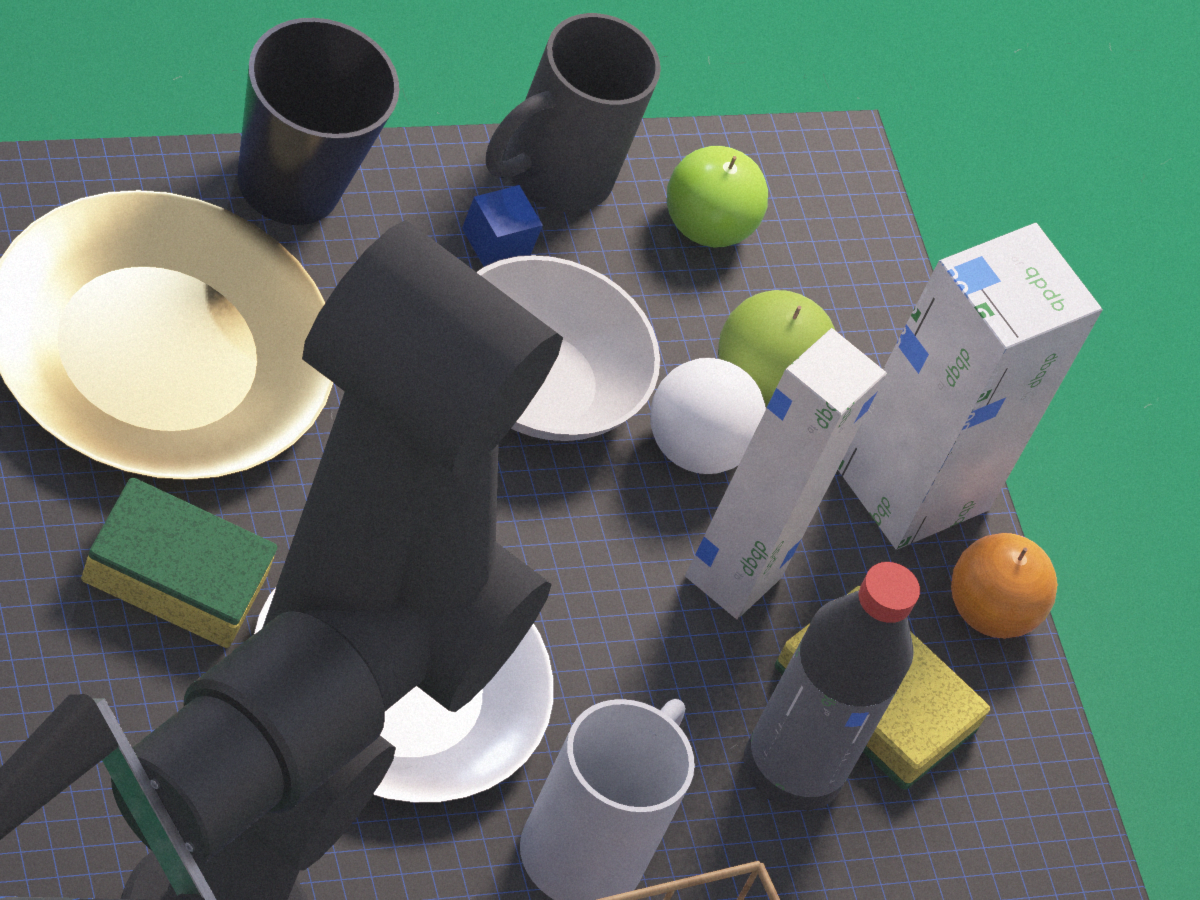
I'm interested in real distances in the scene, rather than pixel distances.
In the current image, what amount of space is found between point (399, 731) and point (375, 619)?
1.405 ft

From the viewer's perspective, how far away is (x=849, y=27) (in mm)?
4012

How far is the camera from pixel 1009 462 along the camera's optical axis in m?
2.866

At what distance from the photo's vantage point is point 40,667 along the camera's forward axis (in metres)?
2.680

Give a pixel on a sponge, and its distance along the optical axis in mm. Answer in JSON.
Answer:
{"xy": [179, 562], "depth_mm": 2706}

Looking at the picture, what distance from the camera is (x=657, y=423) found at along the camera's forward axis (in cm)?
284.0

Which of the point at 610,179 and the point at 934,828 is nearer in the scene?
the point at 934,828

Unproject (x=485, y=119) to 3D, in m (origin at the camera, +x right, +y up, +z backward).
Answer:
(-0.089, 0.257, -3.856)

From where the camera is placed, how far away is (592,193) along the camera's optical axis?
9.682 feet

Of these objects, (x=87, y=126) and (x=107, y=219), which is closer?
(x=107, y=219)

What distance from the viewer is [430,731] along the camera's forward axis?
2.716 metres

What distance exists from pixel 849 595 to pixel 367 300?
0.588 metres

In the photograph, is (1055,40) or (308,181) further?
(1055,40)

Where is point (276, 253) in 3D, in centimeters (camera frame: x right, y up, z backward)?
(-18.7, 11.4, -286.2)

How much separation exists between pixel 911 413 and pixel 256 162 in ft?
1.331

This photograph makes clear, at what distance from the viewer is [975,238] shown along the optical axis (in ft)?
12.848

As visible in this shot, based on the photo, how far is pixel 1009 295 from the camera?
8.996 ft

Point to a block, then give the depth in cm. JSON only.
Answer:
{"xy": [502, 225], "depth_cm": 290.1}

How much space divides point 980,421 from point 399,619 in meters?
0.588
